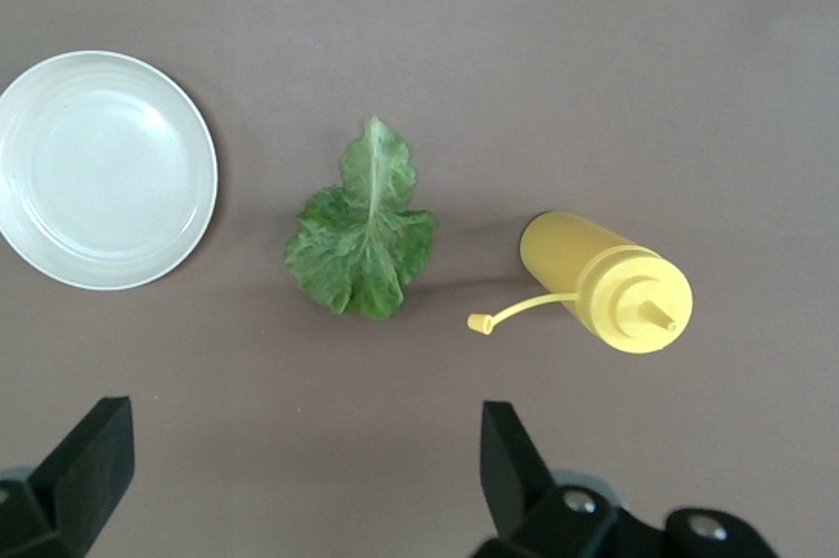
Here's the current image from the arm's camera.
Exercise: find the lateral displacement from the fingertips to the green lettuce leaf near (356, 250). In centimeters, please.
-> 1.8 centimeters right.
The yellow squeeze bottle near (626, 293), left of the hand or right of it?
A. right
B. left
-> A
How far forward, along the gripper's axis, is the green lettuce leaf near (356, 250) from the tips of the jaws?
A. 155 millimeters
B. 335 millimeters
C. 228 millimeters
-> B
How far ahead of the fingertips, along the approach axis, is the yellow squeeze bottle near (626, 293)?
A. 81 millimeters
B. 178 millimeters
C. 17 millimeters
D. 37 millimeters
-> B
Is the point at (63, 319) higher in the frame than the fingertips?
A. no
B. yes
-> B
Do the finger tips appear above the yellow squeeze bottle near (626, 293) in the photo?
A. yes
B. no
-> B
